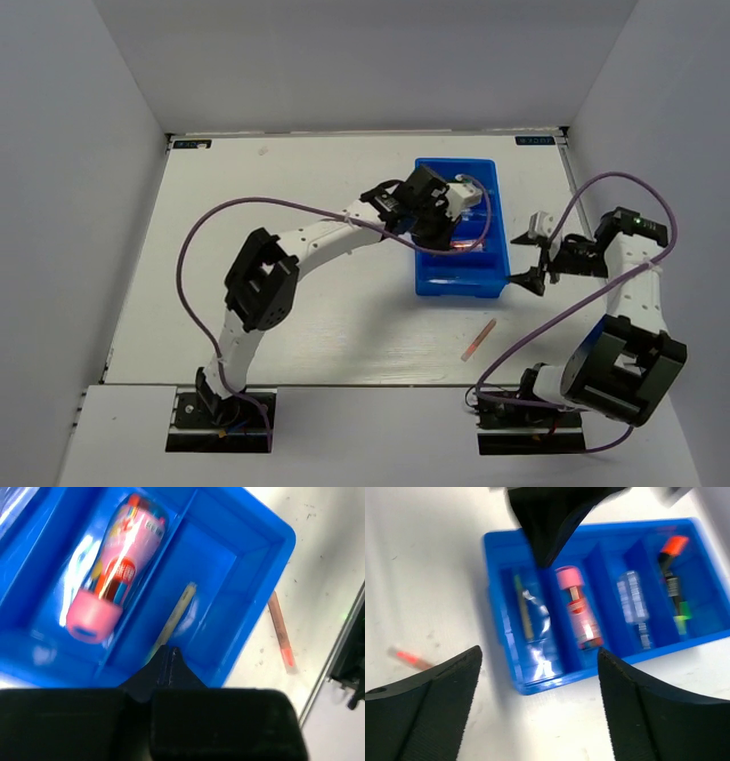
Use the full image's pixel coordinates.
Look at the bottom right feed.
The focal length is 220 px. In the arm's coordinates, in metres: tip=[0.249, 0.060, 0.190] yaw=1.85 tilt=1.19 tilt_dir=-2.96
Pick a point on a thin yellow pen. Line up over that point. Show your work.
Thin yellow pen: pixel (523, 604)
Spot straight below the gripper: (520, 667)
Error right in the image ≈ 0.011 m
Error up in the image ≈ 0.102 m
Image right, in the arm's axes = (cos(yaw), sin(yaw)) = (cos(1.85), sin(1.85)) = (-0.276, 0.961)
Image up, in the arm's axes = (-sin(yaw), cos(yaw)) = (-0.961, -0.276)
Move = error right · image right + error up · image up = 0.011 · (-0.276, 0.961) + 0.102 · (-0.961, -0.276) = (-0.101, -0.018) m
Target = tip + move = (0.249, 0.060) + (-0.101, -0.018) = (0.148, 0.042) m
Length of the move = √((-0.101)² + (-0.018)²) = 0.103 m
Lined up before the move (within 0.02 m)? 0.103 ≥ 0.02, so no
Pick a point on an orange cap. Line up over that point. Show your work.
Orange cap: pixel (673, 545)
Spot straight below the gripper: (520, 667)
Error right in the image ≈ 0.252 m
Error up in the image ≈ 0.214 m
Image right, in the arm's axes = (cos(yaw), sin(yaw)) = (cos(1.85), sin(1.85)) = (-0.276, 0.961)
Image up, in the arm's axes = (-sin(yaw), cos(yaw)) = (-0.961, -0.276)
Move = error right · image right + error up · image up = 0.252 · (-0.276, 0.961) + 0.214 · (-0.961, -0.276) = (-0.275, 0.183) m
Target = tip + move = (0.249, 0.060) + (-0.275, 0.183) = (-0.026, 0.243) m
Length of the move = √((-0.275)² + 0.183²) = 0.330 m
Lined up before the move (within 0.02 m)? 0.330 ≥ 0.02, so no
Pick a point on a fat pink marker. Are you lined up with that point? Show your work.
Fat pink marker: pixel (576, 610)
Spot straight below the gripper: (520, 667)
Error right in the image ≈ 0.080 m
Error up in the image ≈ 0.085 m
Image right, in the arm's axes = (cos(yaw), sin(yaw)) = (cos(1.85), sin(1.85)) = (-0.276, 0.961)
Image up, in the arm's axes = (-sin(yaw), cos(yaw)) = (-0.961, -0.276)
Move = error right · image right + error up · image up = 0.080 · (-0.276, 0.961) + 0.085 · (-0.961, -0.276) = (-0.104, 0.053) m
Target = tip + move = (0.249, 0.060) + (-0.104, 0.053) = (0.145, 0.113) m
Length of the move = √((-0.104)² + 0.053²) = 0.117 m
Lined up (within 0.02 m)? 0.117 ≥ 0.02, so no
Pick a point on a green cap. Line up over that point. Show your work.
Green cap: pixel (683, 609)
Spot straight below the gripper: (520, 667)
Error right in the image ≈ 0.284 m
Error up in the image ≈ 0.114 m
Image right, in the arm's axes = (cos(yaw), sin(yaw)) = (cos(1.85), sin(1.85)) = (-0.276, 0.961)
Image up, in the arm's axes = (-sin(yaw), cos(yaw)) = (-0.961, -0.276)
Move = error right · image right + error up · image up = 0.284 · (-0.276, 0.961) + 0.114 · (-0.961, -0.276) = (-0.188, 0.241) m
Target = tip + move = (0.249, 0.060) + (-0.188, 0.241) = (0.061, 0.301) m
Length of the move = √((-0.188)² + 0.241²) = 0.306 m
Lined up before the move (within 0.02 m)? 0.306 ≥ 0.02, so no
